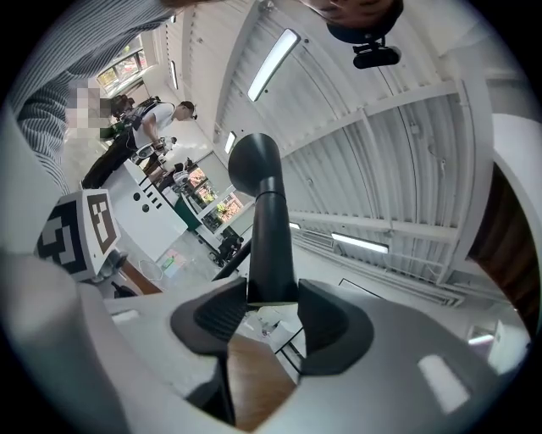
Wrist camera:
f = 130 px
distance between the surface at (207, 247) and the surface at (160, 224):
3.87 meters
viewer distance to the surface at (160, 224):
1.39 meters
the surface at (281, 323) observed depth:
2.44 meters
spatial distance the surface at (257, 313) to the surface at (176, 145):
6.29 meters
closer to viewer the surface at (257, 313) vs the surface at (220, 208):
the surface at (257, 313)
